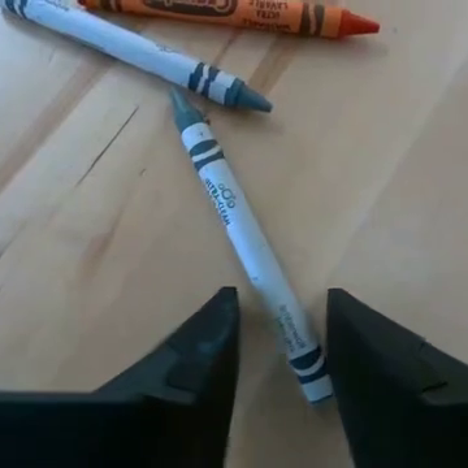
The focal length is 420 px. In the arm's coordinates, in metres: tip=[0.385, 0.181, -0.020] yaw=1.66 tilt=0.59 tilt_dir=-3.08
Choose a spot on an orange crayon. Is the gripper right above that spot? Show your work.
Orange crayon: pixel (310, 20)
Where the gripper would land: (286, 310)
Offset right in the picture ≈ 0.005 m
Offset up in the picture ≈ 0.071 m
Picture right, in the arm's axes = (cos(yaw), sin(yaw)) = (cos(1.66), sin(1.66)) = (-0.089, 0.996)
Picture up, in the arm's axes = (-sin(yaw), cos(yaw)) = (-0.996, -0.089)
Move = offset right × picture right + offset up × picture up = 0.005 × (-0.089, 0.996) + 0.071 × (-0.996, -0.089) = (-0.071, -0.001) m
Target = tip + move = (0.385, 0.181) + (-0.071, -0.001) = (0.314, 0.180) m
Length of the move = √((-0.071)² + (-0.001)²) = 0.071 m
Lined up (within 0.02 m)? 0.071 ≥ 0.02, so no
